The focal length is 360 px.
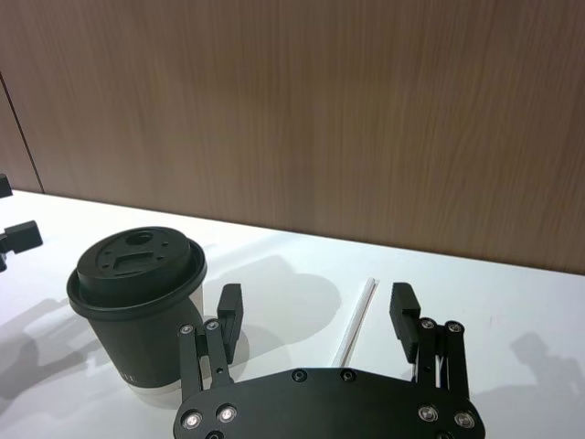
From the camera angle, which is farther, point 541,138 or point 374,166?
point 374,166

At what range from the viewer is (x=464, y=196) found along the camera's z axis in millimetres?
382

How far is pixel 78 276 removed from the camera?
237 mm

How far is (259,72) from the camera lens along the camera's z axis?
0.394 meters

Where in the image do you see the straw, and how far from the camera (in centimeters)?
(356, 320), 33.0 centimeters

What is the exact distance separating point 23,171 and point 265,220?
0.434m

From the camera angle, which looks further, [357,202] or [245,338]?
[357,202]

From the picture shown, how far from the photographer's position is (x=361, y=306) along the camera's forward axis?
0.346m

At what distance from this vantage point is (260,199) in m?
0.471

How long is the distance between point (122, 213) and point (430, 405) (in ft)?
1.726

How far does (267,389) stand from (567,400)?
26.7 centimetres

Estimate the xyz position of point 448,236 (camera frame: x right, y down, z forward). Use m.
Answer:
(0.177, 0.019, 0.410)

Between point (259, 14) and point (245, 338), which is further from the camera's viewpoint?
point (259, 14)

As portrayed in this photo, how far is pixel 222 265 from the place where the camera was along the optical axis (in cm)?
41.3

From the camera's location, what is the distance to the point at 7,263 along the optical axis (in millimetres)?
422

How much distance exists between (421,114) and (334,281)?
0.632ft

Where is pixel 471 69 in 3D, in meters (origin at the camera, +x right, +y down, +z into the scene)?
(0.163, -0.138, 0.327)

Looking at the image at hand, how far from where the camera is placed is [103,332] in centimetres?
22.5
